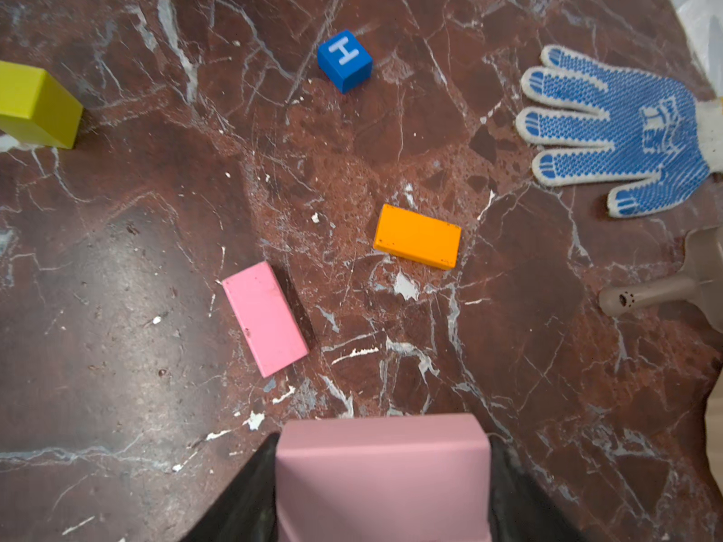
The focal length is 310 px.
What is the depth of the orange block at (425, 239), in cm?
21.4
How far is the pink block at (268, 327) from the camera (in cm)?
17.7
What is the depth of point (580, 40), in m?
0.29
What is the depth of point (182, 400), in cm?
18.2
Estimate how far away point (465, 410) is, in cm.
21.0
